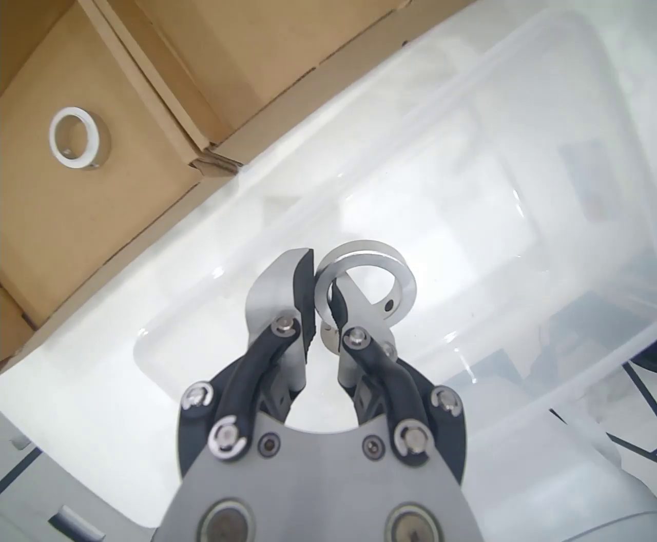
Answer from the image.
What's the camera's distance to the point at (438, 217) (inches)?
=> Approximately 8.2 inches.
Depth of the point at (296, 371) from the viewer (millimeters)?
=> Maybe 88 millimeters.
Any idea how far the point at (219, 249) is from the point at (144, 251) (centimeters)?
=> Roughly 7.3 centimeters in a straight line.
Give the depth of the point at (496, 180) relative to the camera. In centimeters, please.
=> I'd say 19.9 centimeters.
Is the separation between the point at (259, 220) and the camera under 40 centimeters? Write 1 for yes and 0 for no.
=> 1
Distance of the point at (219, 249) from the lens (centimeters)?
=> Maybe 22.3 centimeters.
